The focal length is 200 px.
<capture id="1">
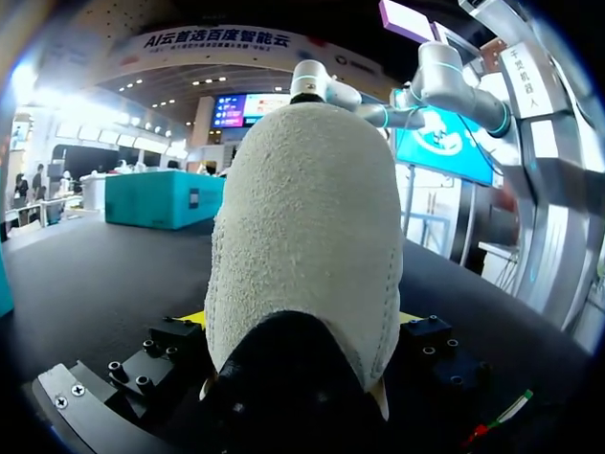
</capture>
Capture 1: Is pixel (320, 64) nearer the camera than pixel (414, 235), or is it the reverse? Pixel (320, 64)
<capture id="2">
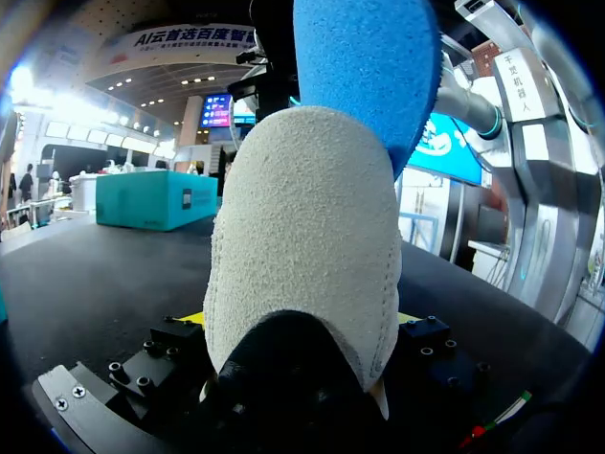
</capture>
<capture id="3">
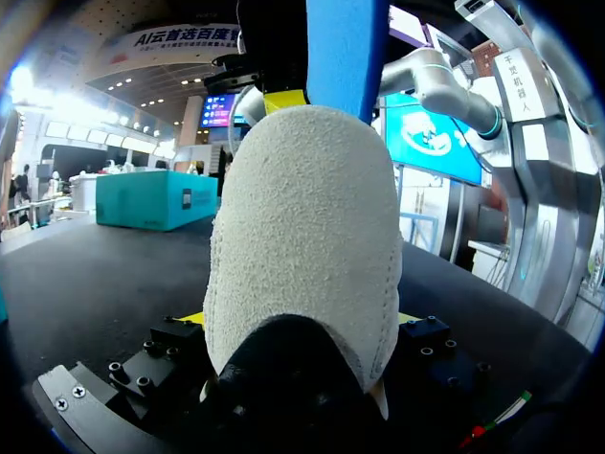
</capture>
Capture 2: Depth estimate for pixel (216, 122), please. Roughly 574 centimeters
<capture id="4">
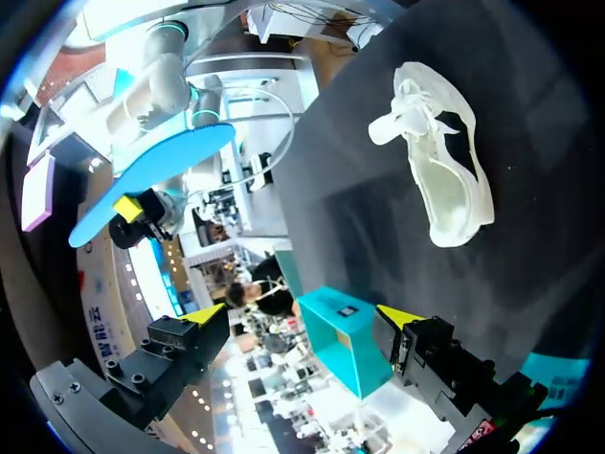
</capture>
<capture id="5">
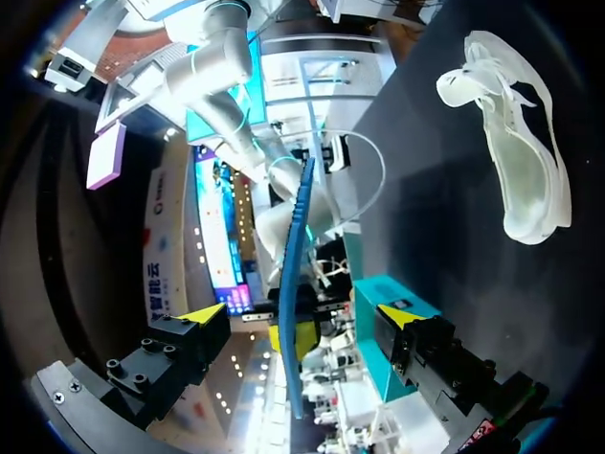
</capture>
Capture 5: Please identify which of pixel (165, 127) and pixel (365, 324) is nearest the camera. Pixel (365, 324)
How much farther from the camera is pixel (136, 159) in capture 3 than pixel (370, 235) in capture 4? 378 centimeters
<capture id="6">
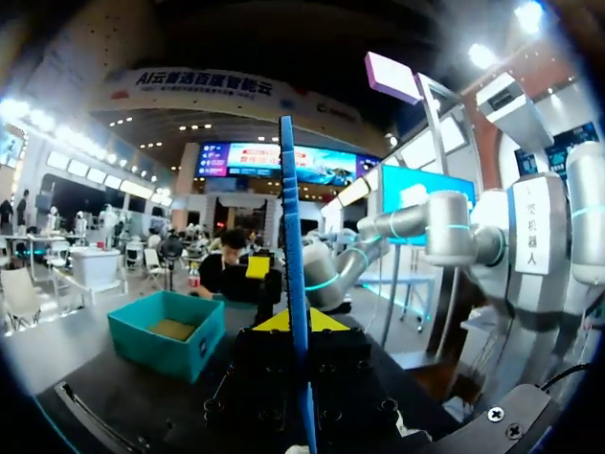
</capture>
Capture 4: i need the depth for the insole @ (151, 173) Roughly 17 centimeters
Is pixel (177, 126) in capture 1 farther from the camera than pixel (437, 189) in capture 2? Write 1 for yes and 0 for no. 1
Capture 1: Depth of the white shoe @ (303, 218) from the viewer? Roughly 5 centimeters
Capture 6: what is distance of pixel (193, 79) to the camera Roughly 401 centimeters
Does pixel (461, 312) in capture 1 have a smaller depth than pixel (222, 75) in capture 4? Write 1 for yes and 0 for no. 1
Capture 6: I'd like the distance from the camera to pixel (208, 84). Roughly 423 centimeters
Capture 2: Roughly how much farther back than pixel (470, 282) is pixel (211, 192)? Roughly 41 centimeters
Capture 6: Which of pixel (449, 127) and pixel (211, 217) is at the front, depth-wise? Pixel (449, 127)
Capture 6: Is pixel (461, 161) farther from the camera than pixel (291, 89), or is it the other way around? Pixel (291, 89)
